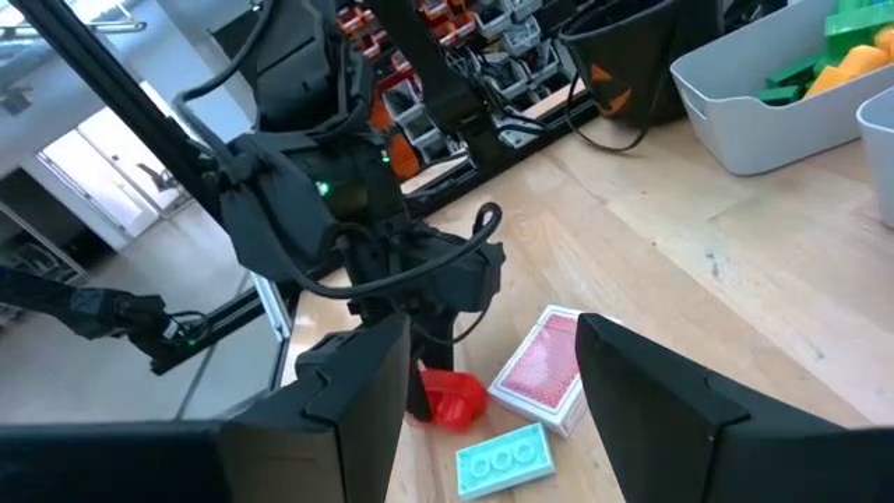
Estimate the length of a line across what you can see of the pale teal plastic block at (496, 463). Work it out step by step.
Real size ≈ 6.3 cm
Edge pixels: (459, 476), (547, 447)
Apparent size = √((547 - 459)² + (476 - 447)²) = 93 px
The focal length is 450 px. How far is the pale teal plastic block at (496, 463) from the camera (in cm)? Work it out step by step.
Depth = focal length · real size / apparent size = 450 · 6.3 / 93 = 30.5 cm
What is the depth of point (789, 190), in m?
0.360
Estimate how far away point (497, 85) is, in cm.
219.9
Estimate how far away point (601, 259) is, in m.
0.412
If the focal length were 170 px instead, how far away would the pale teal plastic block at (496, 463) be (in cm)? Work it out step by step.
Depth = focal length · real size / apparent size = 170 · 6.3 / 93 = 11.5 cm
